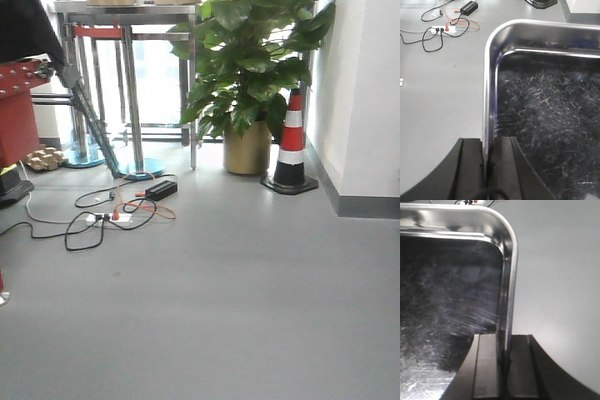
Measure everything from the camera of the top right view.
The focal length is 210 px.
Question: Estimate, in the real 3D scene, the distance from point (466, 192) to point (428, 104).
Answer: 1.351 m

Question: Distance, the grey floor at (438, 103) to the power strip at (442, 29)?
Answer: 1.048 m

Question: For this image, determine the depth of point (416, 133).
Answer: 1.221 m

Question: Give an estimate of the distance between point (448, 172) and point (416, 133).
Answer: 1.248 m

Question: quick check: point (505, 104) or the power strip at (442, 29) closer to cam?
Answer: point (505, 104)

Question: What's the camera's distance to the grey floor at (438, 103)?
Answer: 1.364 m

